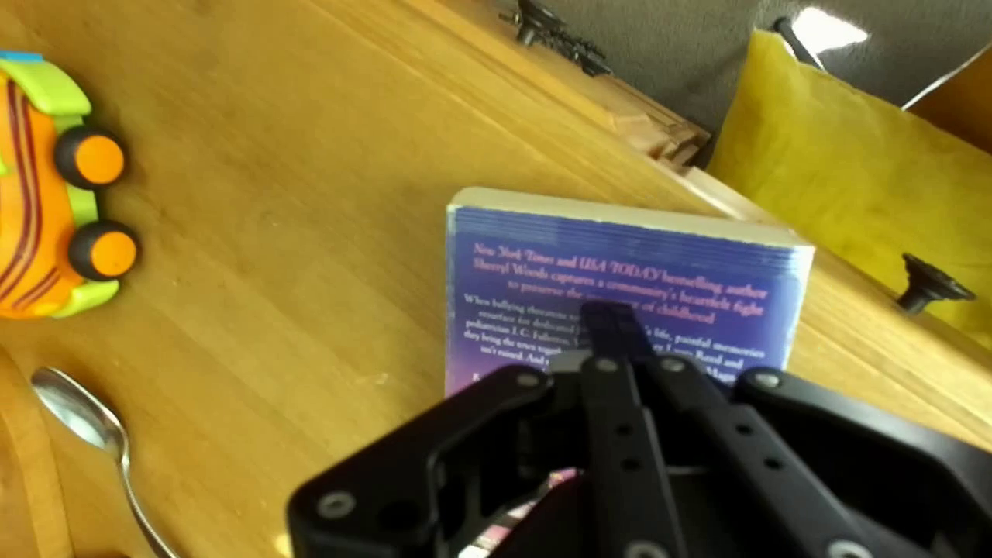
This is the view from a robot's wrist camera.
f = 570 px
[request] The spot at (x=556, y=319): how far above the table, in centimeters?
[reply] Approx. 2.8 cm
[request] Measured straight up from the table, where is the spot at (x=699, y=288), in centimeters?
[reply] Approx. 2.5 cm
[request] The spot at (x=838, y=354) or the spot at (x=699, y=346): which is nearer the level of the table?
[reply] The spot at (x=838, y=354)
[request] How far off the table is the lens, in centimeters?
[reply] Approx. 19.0 cm
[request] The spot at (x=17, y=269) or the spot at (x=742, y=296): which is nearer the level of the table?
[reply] The spot at (x=742, y=296)
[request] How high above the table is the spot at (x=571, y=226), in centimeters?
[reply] Approx. 2.9 cm
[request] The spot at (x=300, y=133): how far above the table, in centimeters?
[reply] Approx. 0.0 cm
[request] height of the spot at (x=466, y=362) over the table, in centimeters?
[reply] Approx. 2.9 cm
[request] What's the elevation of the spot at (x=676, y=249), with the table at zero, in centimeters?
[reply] Approx. 2.6 cm
